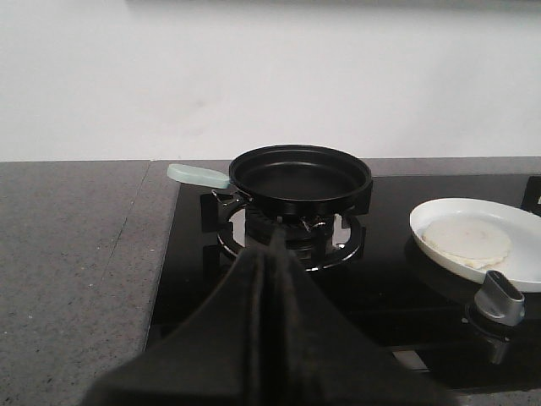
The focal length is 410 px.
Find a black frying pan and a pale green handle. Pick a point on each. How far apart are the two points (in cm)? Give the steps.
Black frying pan: at (303, 181), depth ≈ 53.1 cm
Pale green handle: at (184, 173), depth ≈ 39.2 cm
Gap across the image ≈ 12.3 cm
Depth gap = 53.1 − 39.2 = 13.9 cm
Total distance = √(gap across the image² + depth gap²) = √(12.3² + 13.9²) = 18.6 cm
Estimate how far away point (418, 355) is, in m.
0.346
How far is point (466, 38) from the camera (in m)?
0.716
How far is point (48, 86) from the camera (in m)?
0.675
